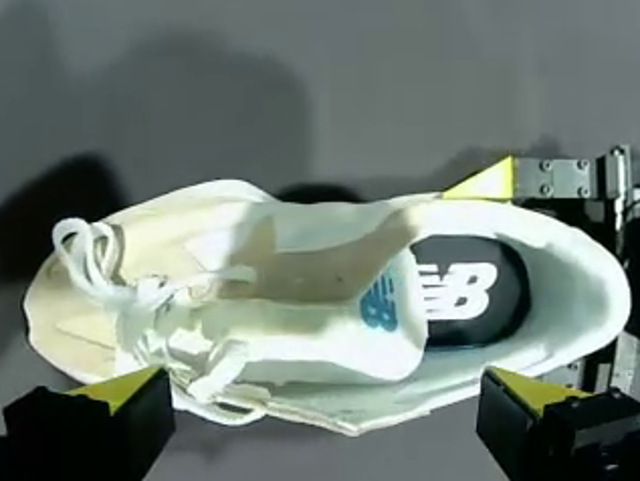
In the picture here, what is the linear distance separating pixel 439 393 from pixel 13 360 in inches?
11.14

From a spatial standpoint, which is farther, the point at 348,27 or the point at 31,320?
the point at 348,27

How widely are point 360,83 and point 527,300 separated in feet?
0.50

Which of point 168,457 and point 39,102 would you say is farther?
point 168,457

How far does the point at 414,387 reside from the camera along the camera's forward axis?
6.38 inches

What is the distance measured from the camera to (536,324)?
0.18m

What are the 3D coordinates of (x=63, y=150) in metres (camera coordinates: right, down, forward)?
(-0.162, -0.054, 0.230)

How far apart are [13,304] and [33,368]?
0.155 ft

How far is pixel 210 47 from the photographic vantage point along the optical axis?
22.8 centimetres

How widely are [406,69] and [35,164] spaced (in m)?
0.24

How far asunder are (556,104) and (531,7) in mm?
70

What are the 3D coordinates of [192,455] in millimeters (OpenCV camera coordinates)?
(-87, 144, 253)

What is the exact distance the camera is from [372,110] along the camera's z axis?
236 millimetres

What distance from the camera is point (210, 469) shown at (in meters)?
0.26

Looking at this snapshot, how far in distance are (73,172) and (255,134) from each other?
0.12 m

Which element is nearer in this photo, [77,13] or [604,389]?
[604,389]

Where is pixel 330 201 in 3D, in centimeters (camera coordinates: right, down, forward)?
(0.6, -2.2, 24.0)

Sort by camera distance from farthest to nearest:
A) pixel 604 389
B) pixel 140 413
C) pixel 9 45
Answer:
pixel 9 45, pixel 604 389, pixel 140 413

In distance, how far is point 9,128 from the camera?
0.23 metres

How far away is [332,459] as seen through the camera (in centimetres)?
25.7

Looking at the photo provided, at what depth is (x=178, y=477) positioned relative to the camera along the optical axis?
255mm

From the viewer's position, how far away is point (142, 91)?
229 millimetres

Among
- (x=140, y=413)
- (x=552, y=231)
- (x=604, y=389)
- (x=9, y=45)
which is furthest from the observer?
(x=9, y=45)
